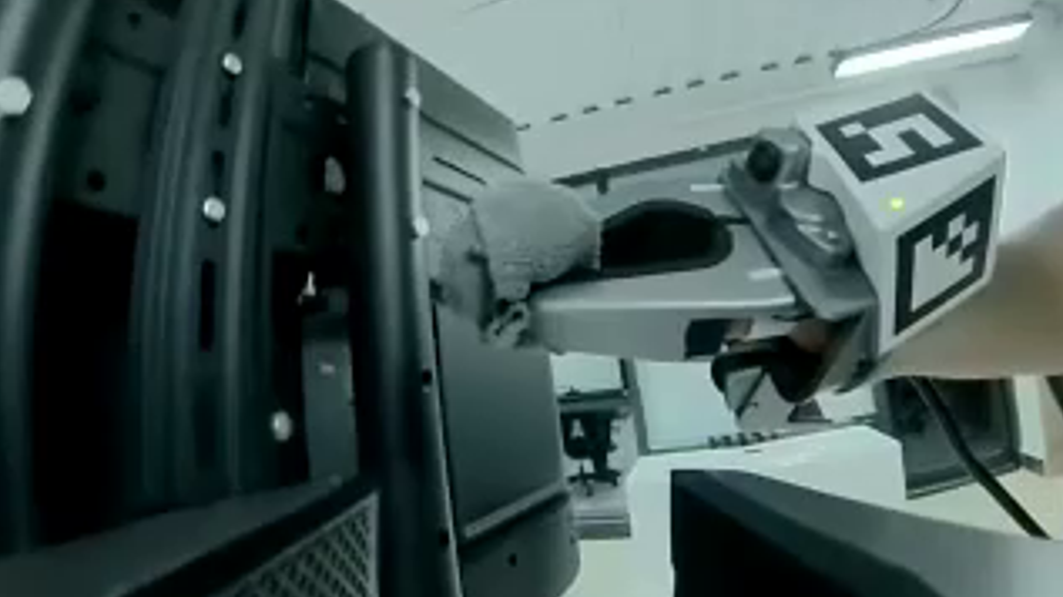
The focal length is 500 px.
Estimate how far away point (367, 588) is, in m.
0.083
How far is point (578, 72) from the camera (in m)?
3.064
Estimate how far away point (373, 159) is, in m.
0.313
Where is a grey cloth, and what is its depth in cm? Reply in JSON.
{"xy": [524, 236], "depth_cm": 17.6}
